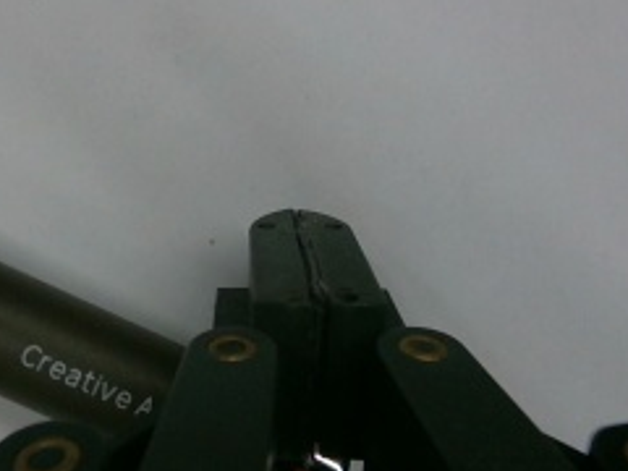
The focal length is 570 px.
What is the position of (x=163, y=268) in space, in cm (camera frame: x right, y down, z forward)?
(-3.0, 0.6, 10.9)

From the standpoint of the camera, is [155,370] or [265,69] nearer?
[155,370]

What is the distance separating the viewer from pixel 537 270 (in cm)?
14.2

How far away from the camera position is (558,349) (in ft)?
0.457

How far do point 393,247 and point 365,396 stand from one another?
5.6 cm

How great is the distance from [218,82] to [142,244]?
0.039 metres

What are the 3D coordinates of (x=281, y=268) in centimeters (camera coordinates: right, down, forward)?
(-0.5, 0.5, 8.2)

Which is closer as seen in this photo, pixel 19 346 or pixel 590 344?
pixel 19 346

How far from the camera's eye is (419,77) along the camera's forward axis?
0.459 feet

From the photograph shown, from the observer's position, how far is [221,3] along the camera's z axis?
125 millimetres

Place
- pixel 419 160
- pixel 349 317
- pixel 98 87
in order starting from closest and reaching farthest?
pixel 349 317
pixel 98 87
pixel 419 160

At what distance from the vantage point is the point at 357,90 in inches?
5.24

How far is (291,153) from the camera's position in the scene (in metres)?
0.124

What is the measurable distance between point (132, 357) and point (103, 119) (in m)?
0.053

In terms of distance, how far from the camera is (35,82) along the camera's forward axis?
107 mm

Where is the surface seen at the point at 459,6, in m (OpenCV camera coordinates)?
(0.036, -0.058, 0.148)

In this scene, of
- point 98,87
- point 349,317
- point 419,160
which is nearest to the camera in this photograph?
point 349,317

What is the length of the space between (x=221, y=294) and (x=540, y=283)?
85 mm

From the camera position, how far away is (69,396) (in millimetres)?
77

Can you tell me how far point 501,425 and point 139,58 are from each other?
96mm

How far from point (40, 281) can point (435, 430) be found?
68 millimetres

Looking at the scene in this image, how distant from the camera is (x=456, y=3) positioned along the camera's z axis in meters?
0.148
